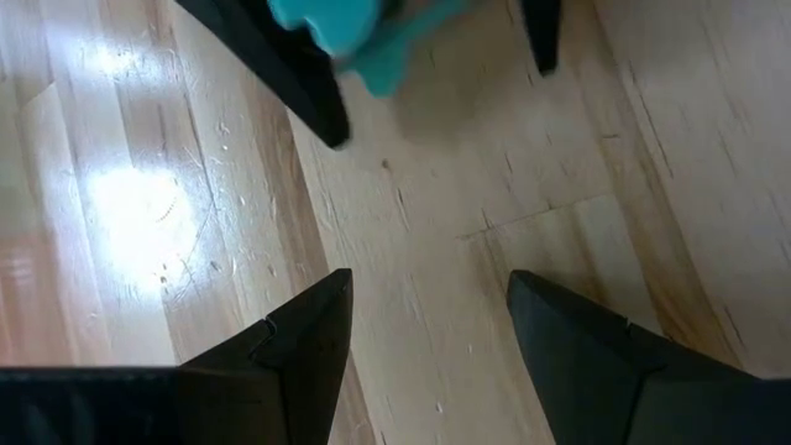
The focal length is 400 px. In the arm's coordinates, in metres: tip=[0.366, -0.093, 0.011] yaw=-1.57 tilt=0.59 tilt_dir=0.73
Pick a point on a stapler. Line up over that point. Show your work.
Stapler: pixel (359, 36)
Spot straight below the gripper: (448, 292)
Offset right in the image ~ -0.006 m
Offset up in the image ~ 0.059 m
Image right, in the arm's axes = (cos(yaw), sin(yaw)) = (cos(-1.57), sin(-1.57)) = (0.001, -1.000)
Image up, in the arm's axes = (-sin(yaw), cos(yaw)) = (1.000, 0.001)
Move = offset right * image right + offset up * image up = -0.006 * (0.001, -1.000) + 0.059 * (1.000, 0.001) = (0.059, 0.006) m
New position = tip + move = (0.366, -0.093) + (0.059, 0.006) = (0.425, -0.087) m
Length of the move = sqrt(0.059**2 + 0.006**2) = 0.059 m
Lined up before the move (within 0.02 m)? 0.059 >= 0.02, so no
